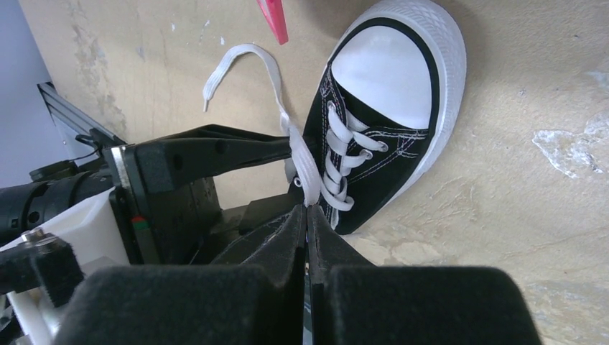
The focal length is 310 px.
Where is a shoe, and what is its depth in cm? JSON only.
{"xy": [383, 113], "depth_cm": 17.9}
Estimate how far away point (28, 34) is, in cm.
58.0
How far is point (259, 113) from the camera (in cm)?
29.7
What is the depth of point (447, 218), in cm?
23.3
